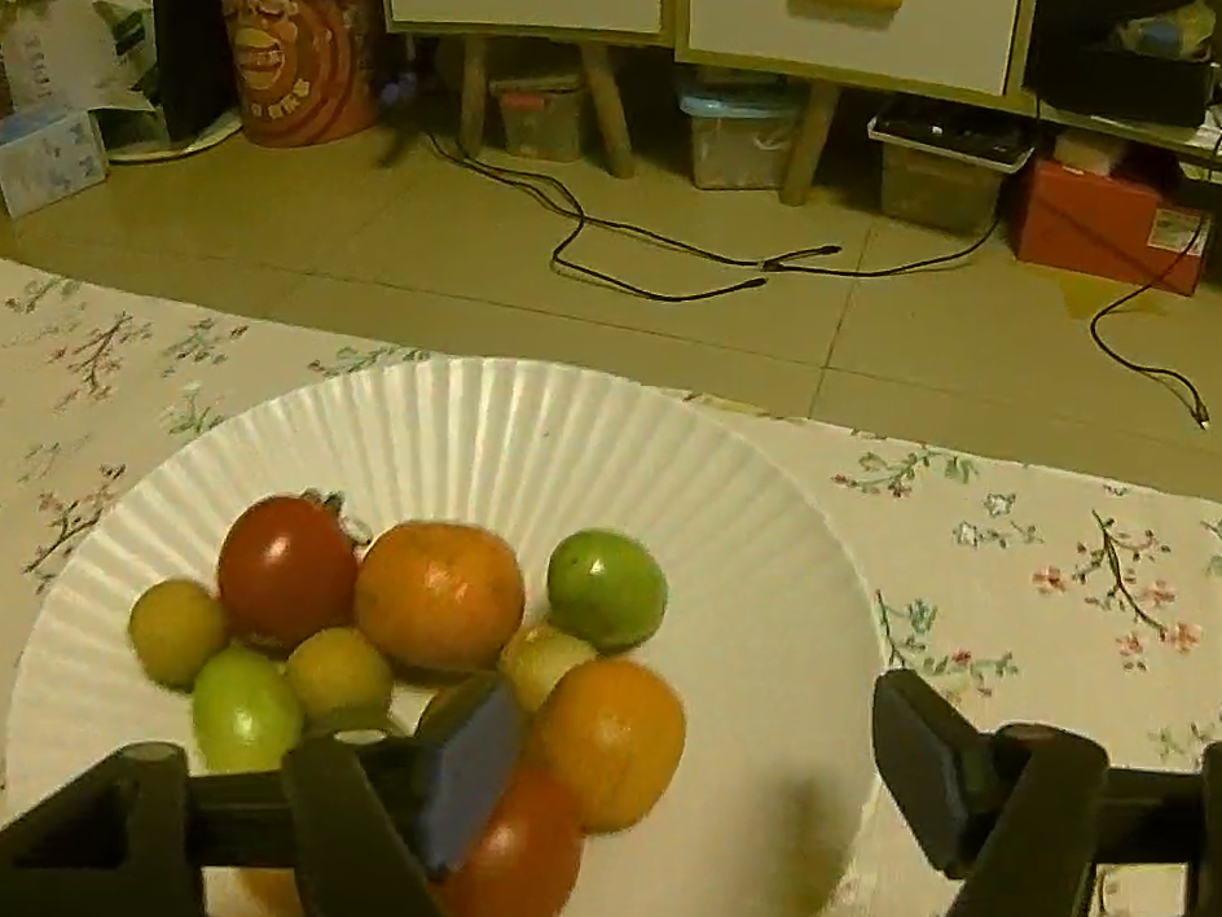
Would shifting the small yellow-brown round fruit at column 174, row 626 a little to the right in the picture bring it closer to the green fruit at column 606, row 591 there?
yes
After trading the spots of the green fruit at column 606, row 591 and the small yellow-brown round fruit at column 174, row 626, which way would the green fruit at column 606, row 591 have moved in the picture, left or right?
left
